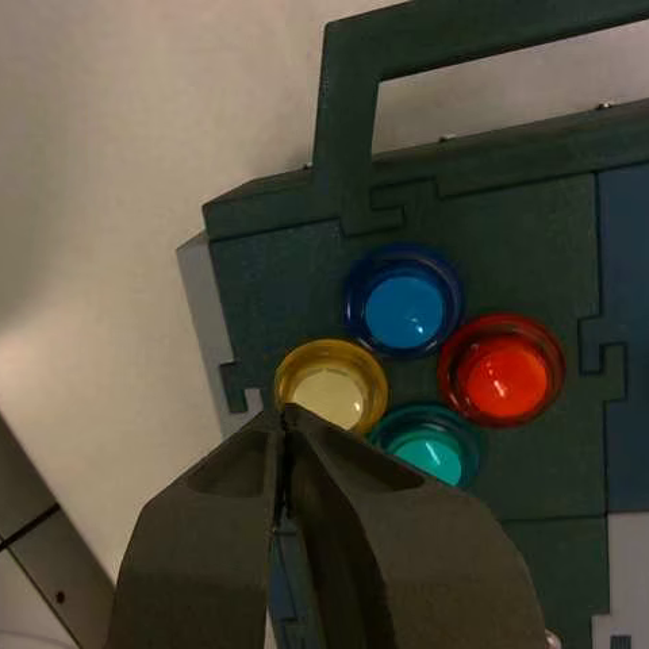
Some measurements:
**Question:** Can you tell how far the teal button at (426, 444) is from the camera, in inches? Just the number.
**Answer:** 6.3

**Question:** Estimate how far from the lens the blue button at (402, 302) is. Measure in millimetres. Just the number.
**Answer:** 148

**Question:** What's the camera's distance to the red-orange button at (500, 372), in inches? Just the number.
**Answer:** 5.8

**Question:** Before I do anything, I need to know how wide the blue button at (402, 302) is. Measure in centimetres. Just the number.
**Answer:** 3.1

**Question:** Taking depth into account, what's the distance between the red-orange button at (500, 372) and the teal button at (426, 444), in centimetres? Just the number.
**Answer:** 2.9

